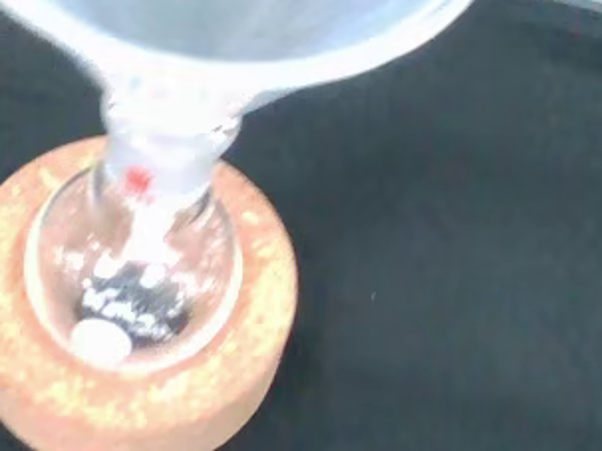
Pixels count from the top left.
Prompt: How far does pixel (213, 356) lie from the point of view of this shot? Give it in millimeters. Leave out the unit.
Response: 276

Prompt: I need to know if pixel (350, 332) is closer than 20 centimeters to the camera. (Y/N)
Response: N.

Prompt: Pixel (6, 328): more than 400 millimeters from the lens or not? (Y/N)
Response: N.

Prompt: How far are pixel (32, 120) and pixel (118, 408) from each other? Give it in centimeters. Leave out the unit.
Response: 10.3

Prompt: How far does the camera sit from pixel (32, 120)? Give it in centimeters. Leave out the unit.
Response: 33.5

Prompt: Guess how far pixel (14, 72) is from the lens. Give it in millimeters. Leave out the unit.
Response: 342

